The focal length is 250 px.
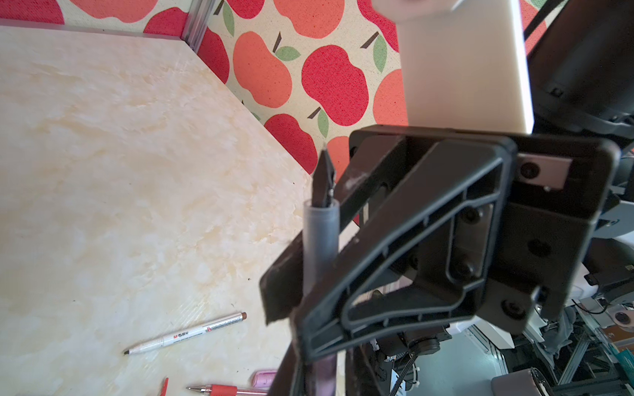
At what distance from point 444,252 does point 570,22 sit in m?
0.127

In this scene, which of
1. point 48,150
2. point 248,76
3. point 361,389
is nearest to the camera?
point 361,389

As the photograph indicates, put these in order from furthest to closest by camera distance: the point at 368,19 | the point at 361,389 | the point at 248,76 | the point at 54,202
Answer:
the point at 248,76, the point at 368,19, the point at 54,202, the point at 361,389

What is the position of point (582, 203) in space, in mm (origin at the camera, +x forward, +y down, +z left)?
(78, 2, -86)

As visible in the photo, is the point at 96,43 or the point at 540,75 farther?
the point at 96,43

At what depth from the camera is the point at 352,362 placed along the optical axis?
0.248 ft

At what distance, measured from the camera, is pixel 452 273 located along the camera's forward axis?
94mm

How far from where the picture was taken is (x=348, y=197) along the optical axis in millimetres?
88

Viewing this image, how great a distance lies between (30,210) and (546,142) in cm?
42.5

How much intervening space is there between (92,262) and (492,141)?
14.64 inches

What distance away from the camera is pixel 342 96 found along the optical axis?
62.4 cm

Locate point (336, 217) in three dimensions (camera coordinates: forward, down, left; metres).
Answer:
(0.068, 0.005, -0.005)

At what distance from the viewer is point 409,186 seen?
0.256 feet

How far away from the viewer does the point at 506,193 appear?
0.085m

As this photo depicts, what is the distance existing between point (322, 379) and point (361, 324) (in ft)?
0.072

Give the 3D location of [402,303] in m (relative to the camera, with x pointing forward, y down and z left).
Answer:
(0.085, 0.034, -0.030)

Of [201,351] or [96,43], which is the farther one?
[96,43]

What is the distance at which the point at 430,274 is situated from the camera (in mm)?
97

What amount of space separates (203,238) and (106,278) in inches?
4.64

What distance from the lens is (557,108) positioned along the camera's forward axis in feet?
0.402

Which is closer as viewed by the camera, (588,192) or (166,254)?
(588,192)

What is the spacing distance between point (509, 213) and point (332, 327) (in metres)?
0.075

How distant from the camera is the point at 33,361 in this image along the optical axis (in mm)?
219
